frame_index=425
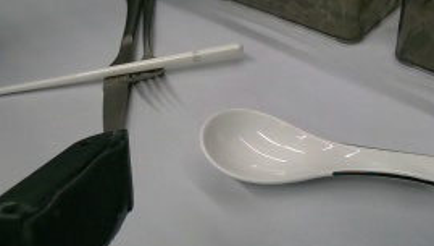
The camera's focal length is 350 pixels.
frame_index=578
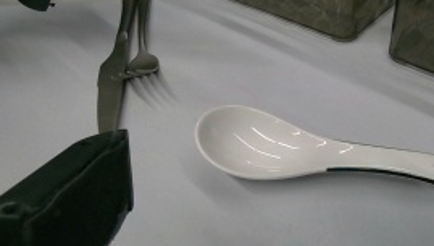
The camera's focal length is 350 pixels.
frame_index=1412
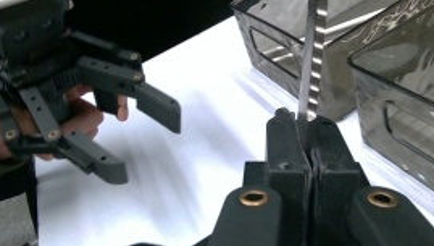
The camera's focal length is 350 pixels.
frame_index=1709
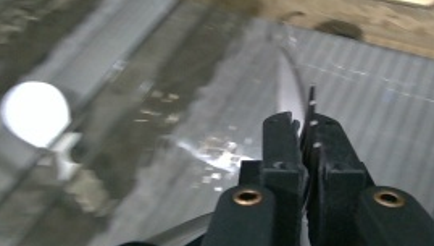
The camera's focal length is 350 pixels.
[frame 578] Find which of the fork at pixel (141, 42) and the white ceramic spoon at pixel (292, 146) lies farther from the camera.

fork

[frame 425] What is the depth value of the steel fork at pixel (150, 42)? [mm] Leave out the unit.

289

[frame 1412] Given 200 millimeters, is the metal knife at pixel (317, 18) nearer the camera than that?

yep

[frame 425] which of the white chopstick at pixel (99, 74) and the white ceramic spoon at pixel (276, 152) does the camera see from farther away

white chopstick

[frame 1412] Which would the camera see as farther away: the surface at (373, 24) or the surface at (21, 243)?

surface at (21, 243)

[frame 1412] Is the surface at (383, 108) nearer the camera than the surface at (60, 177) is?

yep

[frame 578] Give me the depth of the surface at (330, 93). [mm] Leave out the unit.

203

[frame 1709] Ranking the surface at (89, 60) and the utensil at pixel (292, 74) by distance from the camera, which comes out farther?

surface at (89, 60)

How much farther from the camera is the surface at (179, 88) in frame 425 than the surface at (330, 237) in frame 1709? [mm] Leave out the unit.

165

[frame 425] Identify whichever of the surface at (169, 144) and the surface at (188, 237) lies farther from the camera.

surface at (169, 144)

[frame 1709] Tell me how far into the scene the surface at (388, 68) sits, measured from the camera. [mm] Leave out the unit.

240

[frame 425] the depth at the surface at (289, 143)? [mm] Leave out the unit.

174

